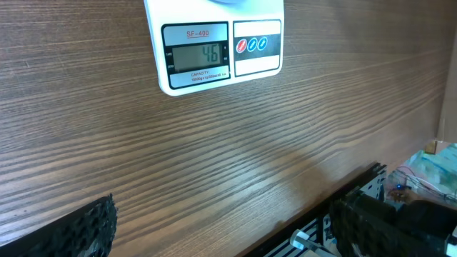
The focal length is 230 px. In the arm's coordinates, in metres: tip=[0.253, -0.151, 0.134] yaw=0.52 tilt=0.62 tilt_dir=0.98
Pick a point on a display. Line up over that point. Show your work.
Display: at (196, 56)
Going straight down, the gripper lands at: (143, 138)
Gap right in the picture ≈ 0.046 m
Gap up in the picture ≈ 0.075 m
Picture right, in the arm's axes = (cos(yaw), sin(yaw)) = (cos(0.52), sin(0.52)) = (0.868, 0.497)
Picture up, in the arm's axes = (-sin(yaw), cos(yaw)) = (-0.497, 0.868)
Move = gap right × picture right + gap up × picture up = 0.046 × (0.868, 0.497) + 0.075 × (-0.497, 0.868) = (0.003, 0.088) m
Goal = tip + move = (0.253, -0.151) + (0.003, 0.088) = (0.256, -0.063) m
Distance to move = √(0.003² + 0.088²) = 0.088 m
Lined up already (within 0.02 m)? 0.088 ≥ 0.02, so no
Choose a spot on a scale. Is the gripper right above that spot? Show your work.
Scale: at (218, 38)
Going straight down, the gripper lands at: (143, 138)
Gap right in the picture ≈ 0.068 m
Gap up in the picture ≈ 0.093 m
Picture right, in the arm's axes = (cos(yaw), sin(yaw)) = (cos(0.52), sin(0.52)) = (0.868, 0.497)
Picture up, in the arm's axes = (-sin(yaw), cos(yaw)) = (-0.497, 0.868)
Move = gap right × picture right + gap up × picture up = 0.068 × (0.868, 0.497) + 0.093 × (-0.497, 0.868) = (0.013, 0.115) m
Goal = tip + move = (0.253, -0.151) + (0.013, 0.115) = (0.266, -0.036) m
Distance to move = √(0.013² + 0.115²) = 0.116 m
Lined up (within 0.02 m)? 0.116 ≥ 0.02, so no
